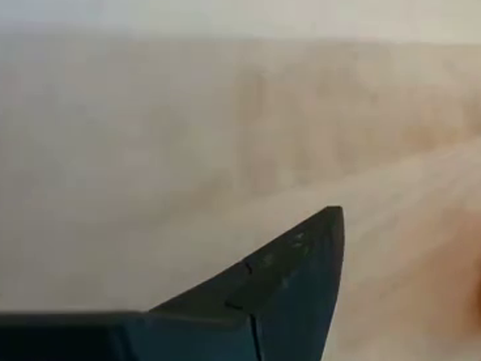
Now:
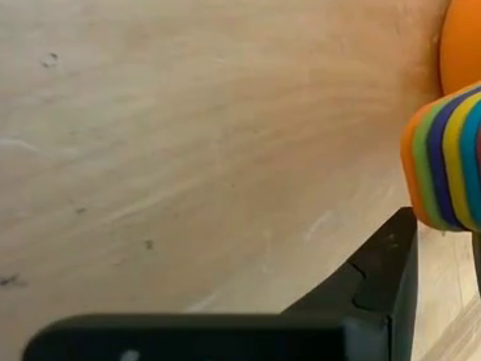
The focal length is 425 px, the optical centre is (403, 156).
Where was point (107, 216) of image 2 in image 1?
out of view
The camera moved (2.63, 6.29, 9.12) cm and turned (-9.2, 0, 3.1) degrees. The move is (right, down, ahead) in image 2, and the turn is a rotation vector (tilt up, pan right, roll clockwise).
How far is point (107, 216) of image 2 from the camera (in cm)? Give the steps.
In image 1: out of view, so can't triangulate
Depth ≈ 6.8 cm
